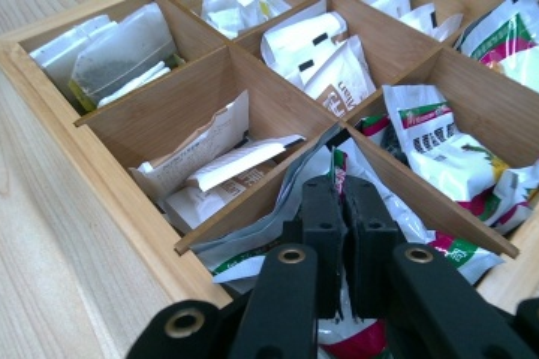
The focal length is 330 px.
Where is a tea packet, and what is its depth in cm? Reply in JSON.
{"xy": [136, 45], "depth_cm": 17.0}
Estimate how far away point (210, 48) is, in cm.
16.2
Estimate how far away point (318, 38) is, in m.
0.167
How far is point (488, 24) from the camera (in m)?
0.163
